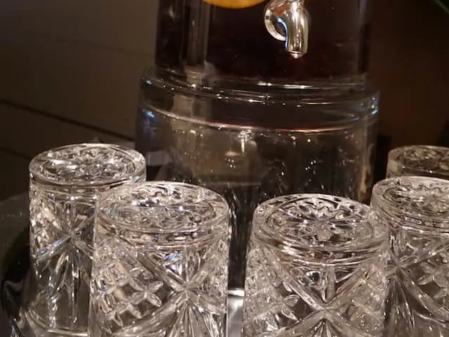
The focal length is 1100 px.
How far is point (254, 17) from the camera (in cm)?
76.9
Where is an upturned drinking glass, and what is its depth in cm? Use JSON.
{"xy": [313, 306], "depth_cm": 63.0}
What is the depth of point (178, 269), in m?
0.636
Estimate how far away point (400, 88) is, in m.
0.972
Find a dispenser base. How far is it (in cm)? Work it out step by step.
Location: (257, 143)
Edge pixels: (135, 133), (373, 152)
Apparent size = √((373 - 135)² + (152 - 133)²) = 239 px
True size ≈ 16.9 cm
Distance from the camera = focal length · true size / apparent size = 1100 · 16.9 / 239 = 77.8 cm
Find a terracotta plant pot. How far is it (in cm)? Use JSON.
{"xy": [414, 64], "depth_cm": 96.8}
